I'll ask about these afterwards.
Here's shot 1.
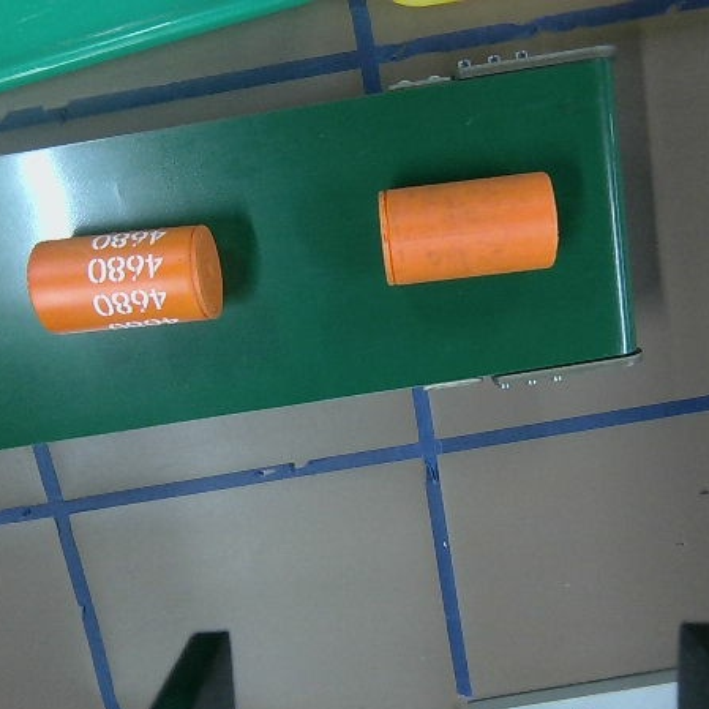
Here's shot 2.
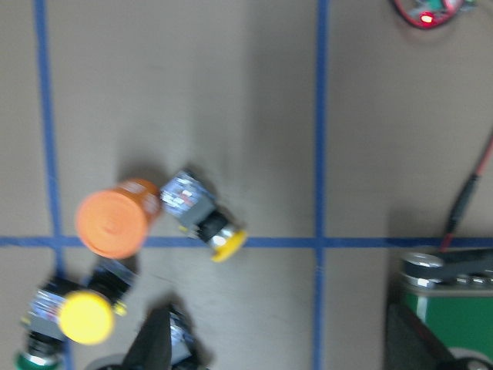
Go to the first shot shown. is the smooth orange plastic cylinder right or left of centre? right
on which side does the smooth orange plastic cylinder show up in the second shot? left
